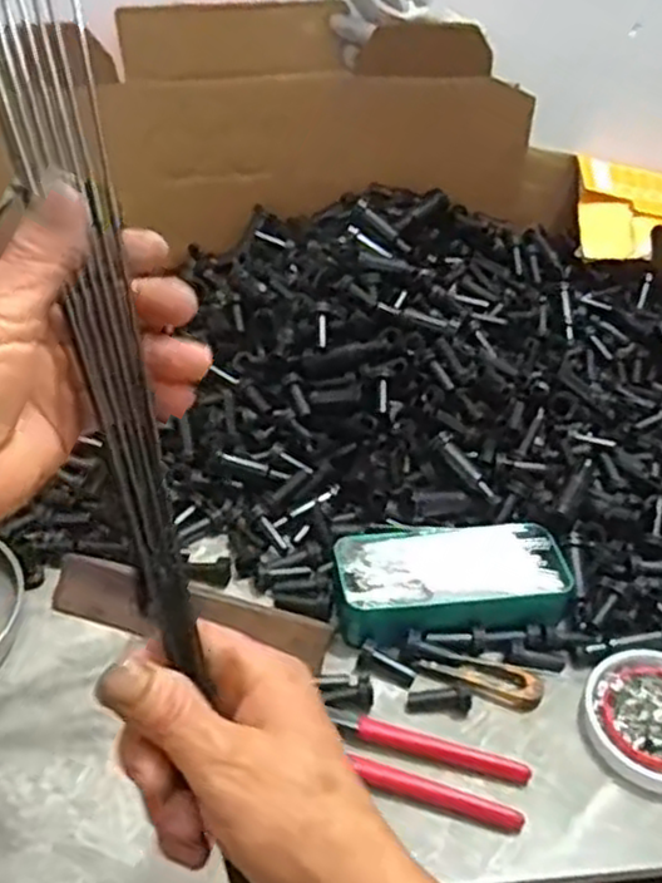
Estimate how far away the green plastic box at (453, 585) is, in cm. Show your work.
Opposite edges: (336, 597), (572, 573)
Physical size ≈ 15.7 cm
Apparent size = sqrt((572 - 336)^2 + (597 - 573)^2) = 237 px
Focal length ≈ 860 px
Depth = focal length * physical size / apparent size = 860 * 15.7 / 237 = 57.0 cm
